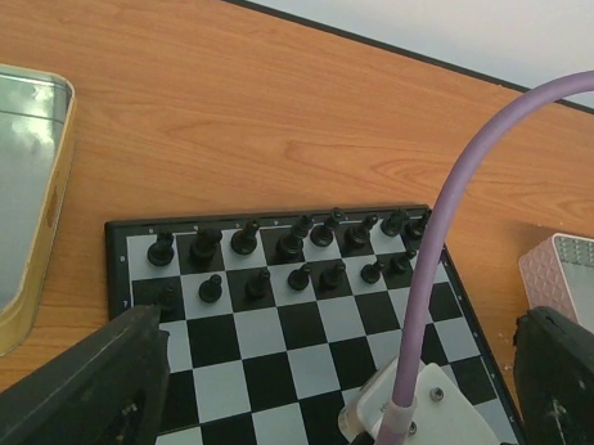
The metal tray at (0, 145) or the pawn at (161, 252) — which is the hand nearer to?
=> The pawn
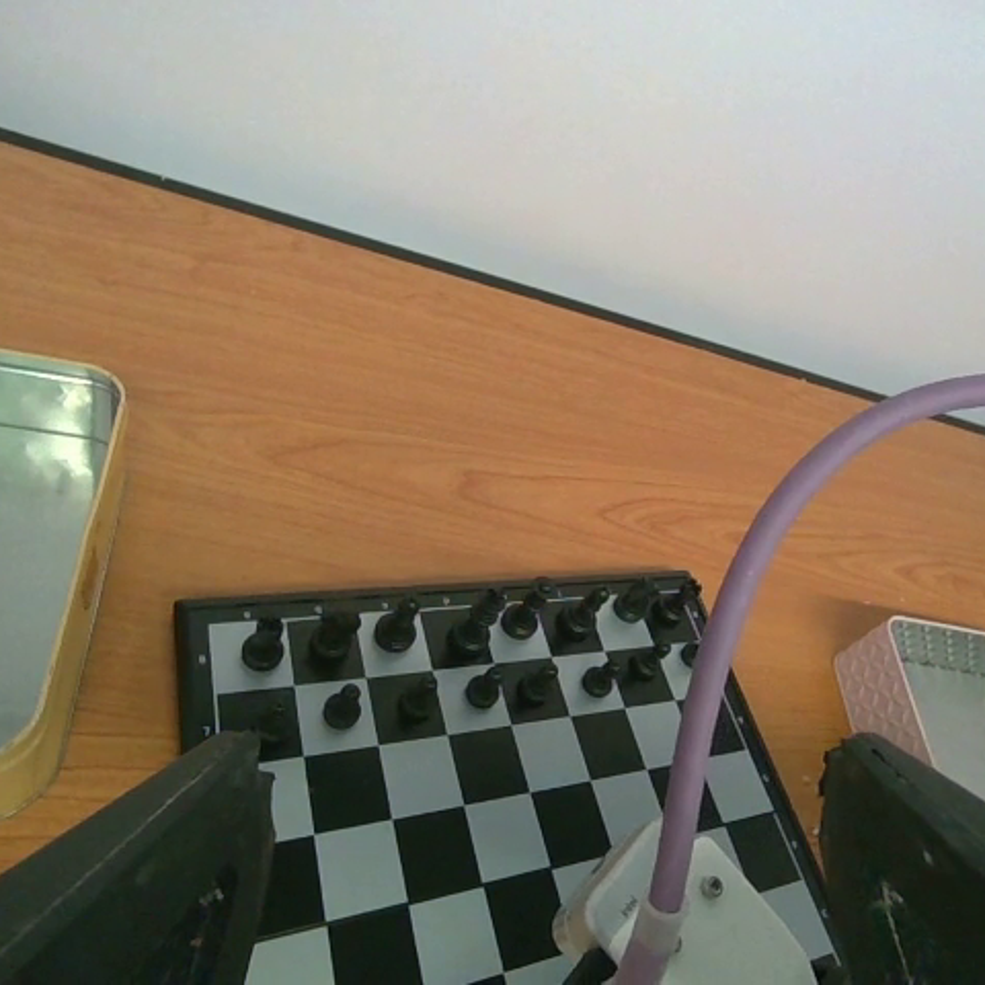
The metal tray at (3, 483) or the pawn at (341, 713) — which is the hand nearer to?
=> The pawn
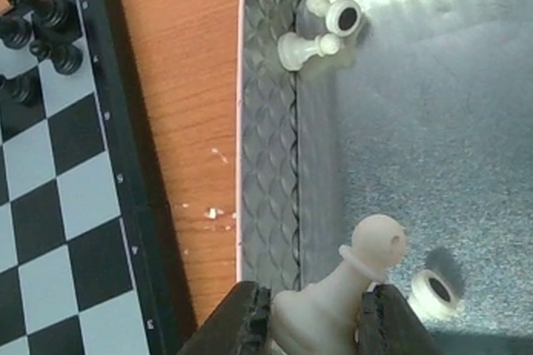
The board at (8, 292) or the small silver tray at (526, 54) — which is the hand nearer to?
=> The small silver tray
